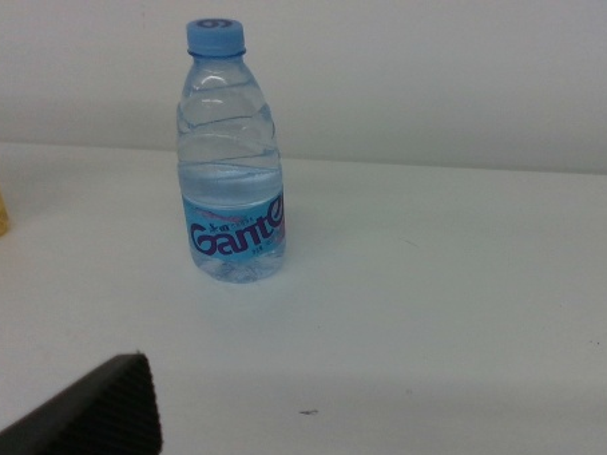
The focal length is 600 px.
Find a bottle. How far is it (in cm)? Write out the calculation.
Position in the image: (229, 162)
Edge pixels: (178, 157), (275, 143)
Span in pixels = √((275 - 178)² + (157 - 143)²) = 98 px
Real span ≈ 6.0 cm
Depth = focal length · real span / span in pixels = 600 · 6.0 / 98 = 36.7 cm
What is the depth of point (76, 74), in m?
0.604
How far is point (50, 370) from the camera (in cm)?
33.8
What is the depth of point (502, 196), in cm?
54.8
